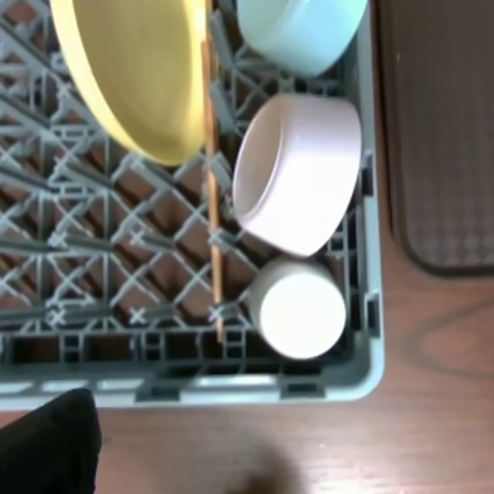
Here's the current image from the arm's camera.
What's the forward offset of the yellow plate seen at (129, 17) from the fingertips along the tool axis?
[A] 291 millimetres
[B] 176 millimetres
A
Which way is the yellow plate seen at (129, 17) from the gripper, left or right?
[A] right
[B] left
B
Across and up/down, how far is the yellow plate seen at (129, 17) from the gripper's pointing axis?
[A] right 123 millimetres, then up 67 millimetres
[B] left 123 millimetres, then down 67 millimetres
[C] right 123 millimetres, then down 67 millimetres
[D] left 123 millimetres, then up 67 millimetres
D
